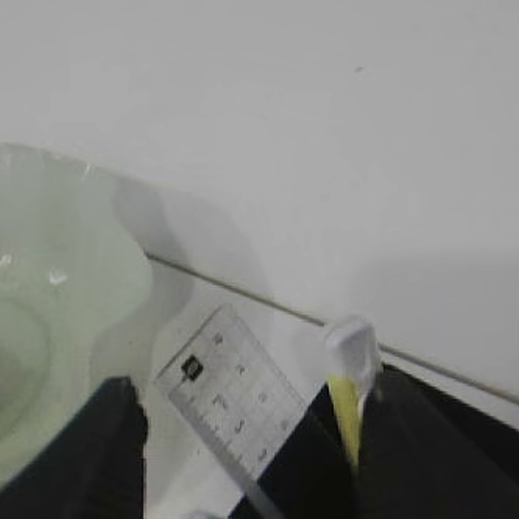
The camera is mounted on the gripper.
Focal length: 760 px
Along where the gripper points, the separation between its tips and the ruler at (223, 382) is 0.055 m.
The left-right offset of the ruler at (223, 382) with respect to the end effector is 0.004 m to the left.
